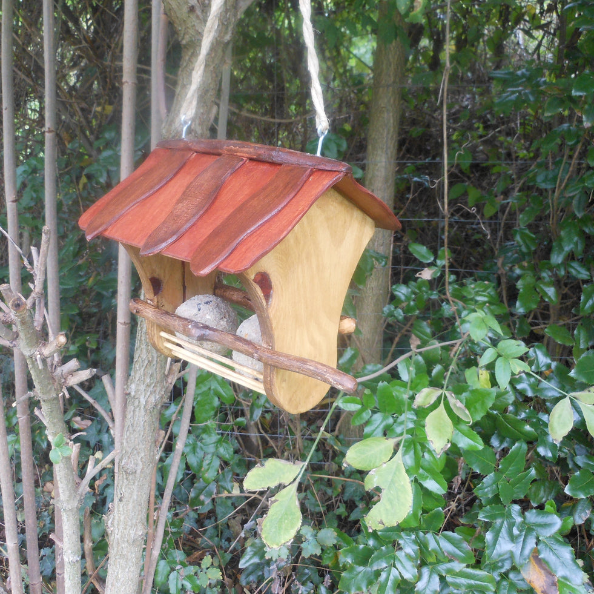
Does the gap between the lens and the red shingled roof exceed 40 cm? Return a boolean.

True

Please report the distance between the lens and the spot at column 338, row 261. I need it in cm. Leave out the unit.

66.0

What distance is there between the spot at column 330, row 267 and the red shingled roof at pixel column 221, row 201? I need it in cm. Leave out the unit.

12.2

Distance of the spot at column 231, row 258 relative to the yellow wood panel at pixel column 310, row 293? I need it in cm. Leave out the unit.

12.7

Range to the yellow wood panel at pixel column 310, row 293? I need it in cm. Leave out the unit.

63.9

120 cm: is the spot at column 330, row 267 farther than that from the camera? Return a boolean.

False

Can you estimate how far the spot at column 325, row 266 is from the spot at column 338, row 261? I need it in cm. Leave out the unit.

2.0

